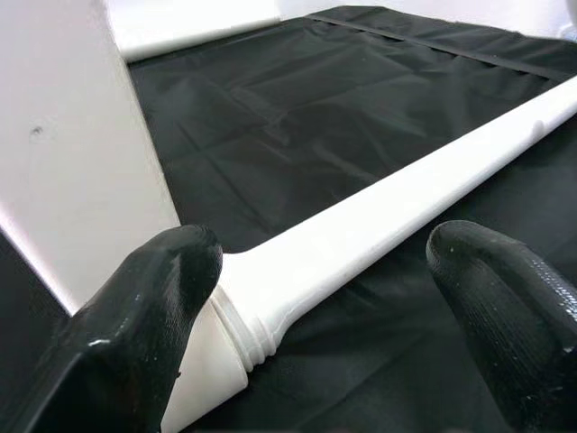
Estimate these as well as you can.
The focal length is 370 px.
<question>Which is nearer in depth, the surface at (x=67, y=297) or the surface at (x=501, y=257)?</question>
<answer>When the surface at (x=67, y=297) and the surface at (x=501, y=257) are compared by distance to the camera, the closer is the surface at (x=501, y=257).</answer>
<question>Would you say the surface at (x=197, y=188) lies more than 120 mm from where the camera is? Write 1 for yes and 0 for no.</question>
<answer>1</answer>
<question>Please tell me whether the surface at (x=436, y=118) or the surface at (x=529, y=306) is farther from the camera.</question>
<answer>Between the surface at (x=436, y=118) and the surface at (x=529, y=306), the one lying at greater depth is the surface at (x=436, y=118).</answer>
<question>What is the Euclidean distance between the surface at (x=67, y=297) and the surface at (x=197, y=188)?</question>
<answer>The estimated distance from the surface at (x=197, y=188) to the surface at (x=67, y=297) is 166 mm.</answer>
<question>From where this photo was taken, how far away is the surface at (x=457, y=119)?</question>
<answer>The camera is separated from the surface at (x=457, y=119) by 303 mm.</answer>
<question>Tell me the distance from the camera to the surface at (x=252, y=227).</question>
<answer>The camera sees the surface at (x=252, y=227) at a depth of 221 mm.</answer>
